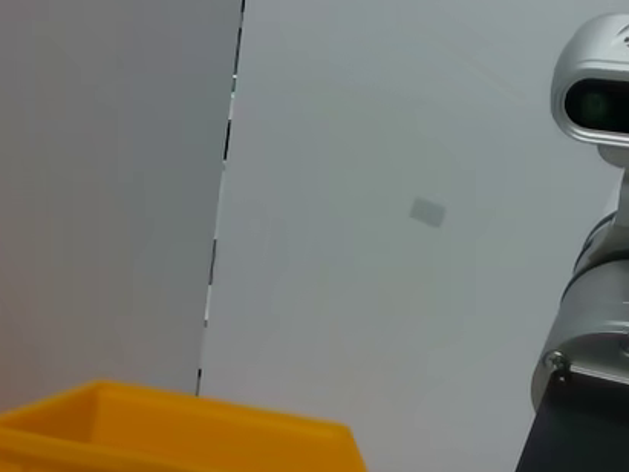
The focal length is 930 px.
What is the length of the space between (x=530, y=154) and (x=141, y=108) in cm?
33.2

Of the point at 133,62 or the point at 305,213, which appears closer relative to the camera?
the point at 133,62

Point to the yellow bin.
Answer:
(178,454)

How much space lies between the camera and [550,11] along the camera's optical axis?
790mm

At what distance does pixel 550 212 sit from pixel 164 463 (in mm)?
443

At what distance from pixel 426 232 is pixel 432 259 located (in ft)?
0.08

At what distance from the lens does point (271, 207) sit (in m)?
0.86

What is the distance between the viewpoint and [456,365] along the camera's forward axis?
0.83 meters

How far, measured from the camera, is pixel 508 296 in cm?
81.8

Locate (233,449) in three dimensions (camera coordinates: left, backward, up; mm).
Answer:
(53, -616, -139)

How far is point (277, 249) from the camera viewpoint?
862 mm

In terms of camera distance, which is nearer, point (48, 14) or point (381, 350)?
point (48, 14)

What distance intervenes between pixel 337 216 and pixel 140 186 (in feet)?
0.63

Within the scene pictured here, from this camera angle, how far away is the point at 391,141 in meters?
0.83

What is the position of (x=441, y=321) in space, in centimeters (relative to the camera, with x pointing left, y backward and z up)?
(-11.3, -83.2, -7.6)

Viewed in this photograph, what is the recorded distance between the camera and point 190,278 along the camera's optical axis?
0.84 m

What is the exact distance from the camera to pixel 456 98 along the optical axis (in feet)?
2.67

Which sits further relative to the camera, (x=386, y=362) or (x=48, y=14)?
(x=386, y=362)
